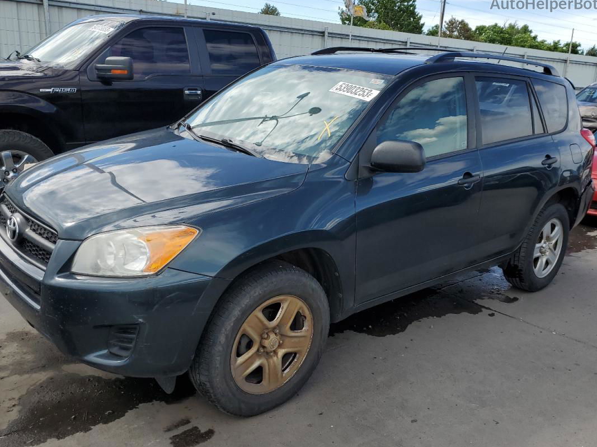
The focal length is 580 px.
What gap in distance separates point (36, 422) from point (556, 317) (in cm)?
360

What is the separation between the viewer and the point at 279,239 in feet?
8.79

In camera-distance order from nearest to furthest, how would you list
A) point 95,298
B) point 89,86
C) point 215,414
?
1. point 95,298
2. point 215,414
3. point 89,86

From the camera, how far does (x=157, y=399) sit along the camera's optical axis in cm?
298

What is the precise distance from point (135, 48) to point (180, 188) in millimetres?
3980

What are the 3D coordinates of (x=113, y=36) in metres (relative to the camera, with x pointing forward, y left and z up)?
(6.02, 1.91, 1.94)

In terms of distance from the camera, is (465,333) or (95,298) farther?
(465,333)

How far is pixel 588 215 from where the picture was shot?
7.66 meters

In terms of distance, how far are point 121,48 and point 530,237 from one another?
14.5 feet

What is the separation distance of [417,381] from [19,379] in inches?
85.7

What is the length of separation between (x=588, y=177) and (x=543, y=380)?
7.51 feet

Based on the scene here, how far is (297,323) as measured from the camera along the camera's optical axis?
296cm

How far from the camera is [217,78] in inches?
260

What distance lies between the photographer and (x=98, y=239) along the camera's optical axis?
8.06 ft

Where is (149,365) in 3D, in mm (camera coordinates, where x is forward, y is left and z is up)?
(2471, 636, -607)

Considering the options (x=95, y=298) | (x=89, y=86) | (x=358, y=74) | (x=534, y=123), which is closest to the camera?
(x=95, y=298)

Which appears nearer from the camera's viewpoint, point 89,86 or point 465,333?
point 465,333

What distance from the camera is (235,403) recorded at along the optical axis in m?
2.74

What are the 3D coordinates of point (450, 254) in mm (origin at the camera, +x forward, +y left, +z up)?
(3701, -981, -201)

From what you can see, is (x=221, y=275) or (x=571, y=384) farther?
(x=571, y=384)

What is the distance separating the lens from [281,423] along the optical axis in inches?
112

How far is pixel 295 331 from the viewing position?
2930 millimetres

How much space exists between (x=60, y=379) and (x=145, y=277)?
1141 millimetres
